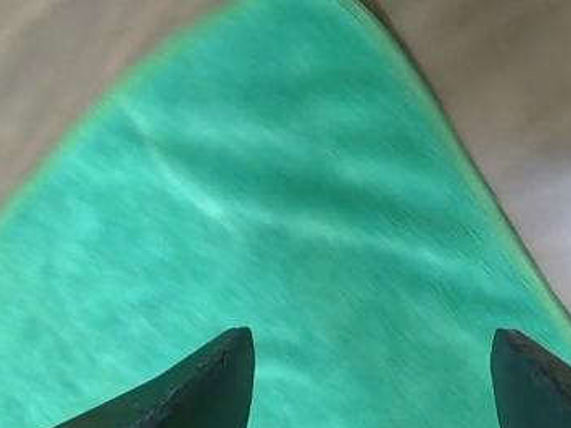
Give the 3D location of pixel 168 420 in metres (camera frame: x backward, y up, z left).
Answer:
(-0.086, -0.027, 0.015)

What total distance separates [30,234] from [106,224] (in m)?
0.052

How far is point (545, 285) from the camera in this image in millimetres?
209

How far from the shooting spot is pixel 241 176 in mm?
242

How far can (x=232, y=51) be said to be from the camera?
0.225m

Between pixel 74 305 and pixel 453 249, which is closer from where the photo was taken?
pixel 453 249

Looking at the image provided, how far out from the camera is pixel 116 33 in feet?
0.813

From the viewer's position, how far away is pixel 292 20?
8.26 inches

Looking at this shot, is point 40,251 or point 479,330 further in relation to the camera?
point 40,251

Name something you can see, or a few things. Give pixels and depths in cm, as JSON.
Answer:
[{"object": "green cloth", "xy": [283, 231], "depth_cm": 24.5}]

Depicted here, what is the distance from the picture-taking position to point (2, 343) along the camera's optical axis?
371 mm

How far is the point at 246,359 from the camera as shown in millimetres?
132

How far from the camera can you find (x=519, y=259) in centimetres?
20.9

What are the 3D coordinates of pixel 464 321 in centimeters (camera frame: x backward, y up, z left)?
(-22.6, -3.9, -6.6)

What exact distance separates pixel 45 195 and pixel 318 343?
14.1 centimetres

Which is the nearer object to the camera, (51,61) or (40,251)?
(51,61)

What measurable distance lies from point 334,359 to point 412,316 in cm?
4.3

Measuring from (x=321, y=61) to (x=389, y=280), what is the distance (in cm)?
8.2
